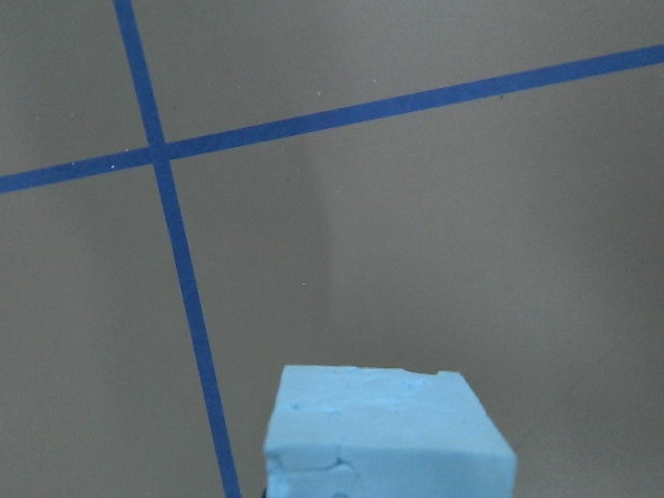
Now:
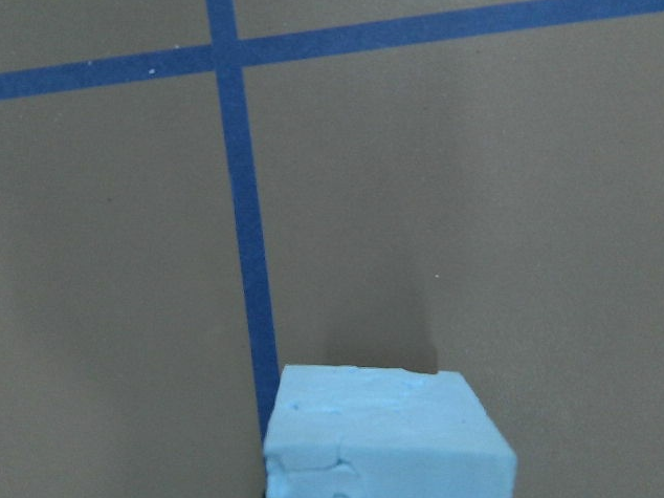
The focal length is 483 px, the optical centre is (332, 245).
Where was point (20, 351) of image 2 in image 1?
[45, 351]
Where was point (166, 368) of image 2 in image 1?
[138, 355]
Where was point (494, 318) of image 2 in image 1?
[345, 311]
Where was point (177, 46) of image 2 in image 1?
[126, 149]
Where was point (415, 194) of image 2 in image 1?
[287, 235]
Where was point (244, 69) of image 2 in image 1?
[172, 162]
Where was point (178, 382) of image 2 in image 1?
[147, 364]
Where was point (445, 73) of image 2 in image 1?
[300, 156]
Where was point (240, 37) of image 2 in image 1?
[167, 141]
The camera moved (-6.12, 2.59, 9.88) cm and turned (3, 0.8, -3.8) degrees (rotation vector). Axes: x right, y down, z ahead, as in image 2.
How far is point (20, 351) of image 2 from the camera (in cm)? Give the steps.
Match in image 1: (45, 351)
Lens distortion: small
With the camera's turn undone = (45, 351) rotated by (-3, -0.8, 3.8) degrees = (25, 359)
Disparity in y = 359 - 351 = 8 px, too small to triangulate
Depth ≈ 18.8 cm
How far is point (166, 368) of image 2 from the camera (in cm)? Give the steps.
Match in image 1: (138, 355)
Lens distortion: small
With the camera's turn undone = (138, 355) rotated by (-3, -0.8, 3.8) degrees = (120, 369)
Disparity in x = 120 - 166 = -46 px
Pixels from centre = 120 - 332 = -212 px
Depth = (focal length · move right - pixels from centre · move ahead) / disparity = (483 · (-6.12) - (-212) · 9.88) / (-46) = (-2955.96 - (-2094.56)) / (-46) = -861.4 / (-46) = 18.7 cm
